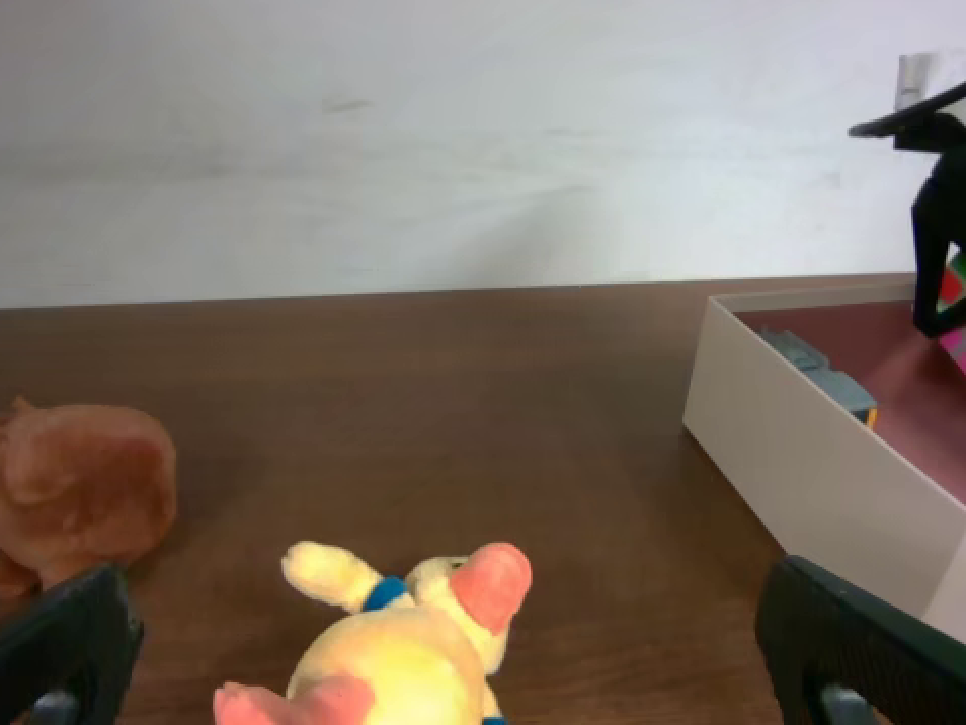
fingers to the plush seen at (67,468) forward along the gripper's pointing direction: 16.8 cm.
sideways offset of the plush seen at (67,468) from fingertips: 17.1 cm left.
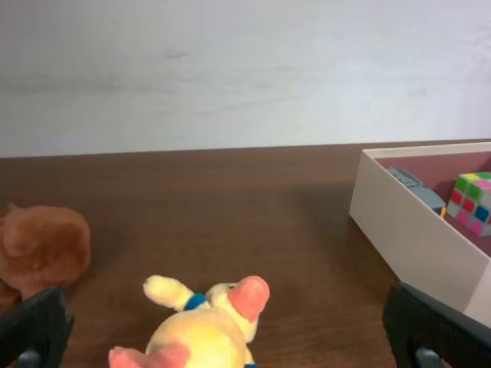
fingers to the plush seen at (201,338) forward along the gripper's pointing direction: 7.0 cm.
sideways offset of the plush seen at (201,338) from fingertips: 1.7 cm left.
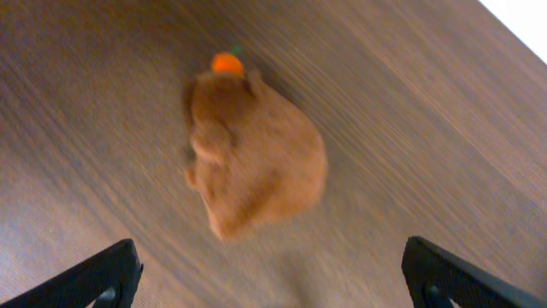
fingers to the plush seen at (257,169) forward along the gripper's pointing direction: 6.8 cm.
sideways offset of the plush seen at (257,169) from fingertips: 0.9 cm left.
